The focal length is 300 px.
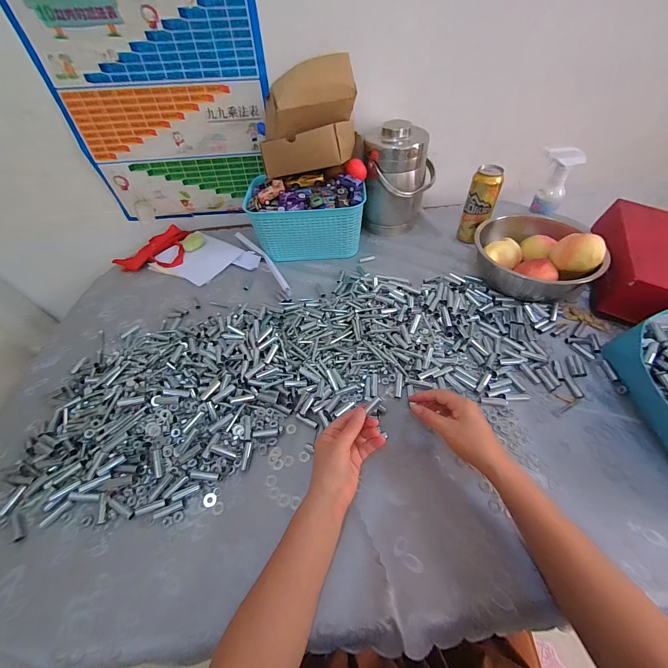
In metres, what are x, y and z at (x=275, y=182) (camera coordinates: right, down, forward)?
(-0.135, -0.351, 0.684)

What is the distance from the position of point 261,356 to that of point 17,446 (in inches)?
15.58

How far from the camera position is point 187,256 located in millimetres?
784

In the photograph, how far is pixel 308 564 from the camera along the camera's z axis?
0.317m

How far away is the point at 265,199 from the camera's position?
66.6 cm

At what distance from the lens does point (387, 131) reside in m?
0.664

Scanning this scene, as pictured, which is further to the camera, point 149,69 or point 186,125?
point 186,125

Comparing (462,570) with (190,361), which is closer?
(462,570)

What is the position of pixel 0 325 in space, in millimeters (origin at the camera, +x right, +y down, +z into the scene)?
(-1116, -29, 987)

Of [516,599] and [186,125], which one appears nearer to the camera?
[516,599]

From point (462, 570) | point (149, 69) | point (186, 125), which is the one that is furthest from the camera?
point (186, 125)

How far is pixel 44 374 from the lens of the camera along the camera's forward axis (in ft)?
1.847

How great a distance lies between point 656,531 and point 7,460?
90.0cm

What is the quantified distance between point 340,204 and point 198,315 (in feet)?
1.290

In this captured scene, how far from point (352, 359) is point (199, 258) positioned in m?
0.518

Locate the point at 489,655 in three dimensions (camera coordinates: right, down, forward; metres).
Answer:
(0.232, 0.478, 0.440)

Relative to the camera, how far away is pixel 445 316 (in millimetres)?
565

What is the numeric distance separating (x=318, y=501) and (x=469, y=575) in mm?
200

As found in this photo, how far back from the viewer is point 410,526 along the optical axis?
0.383 m

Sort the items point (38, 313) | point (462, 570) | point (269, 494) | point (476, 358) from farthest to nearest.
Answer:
1. point (38, 313)
2. point (476, 358)
3. point (269, 494)
4. point (462, 570)

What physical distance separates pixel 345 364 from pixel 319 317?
12.0cm

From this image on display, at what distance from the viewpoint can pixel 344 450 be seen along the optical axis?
14.23 inches

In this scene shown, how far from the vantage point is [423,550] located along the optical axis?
14.43 inches
